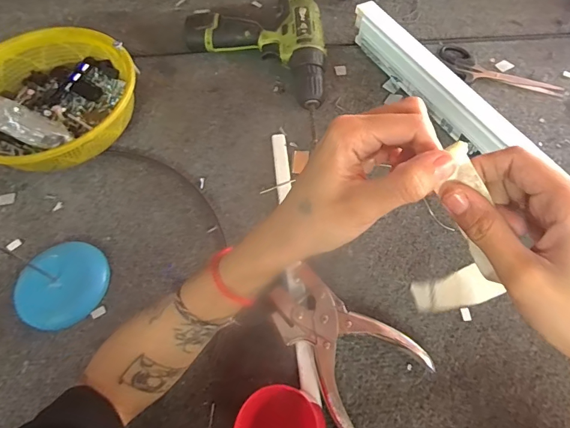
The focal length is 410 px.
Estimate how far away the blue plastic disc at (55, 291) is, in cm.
40.8
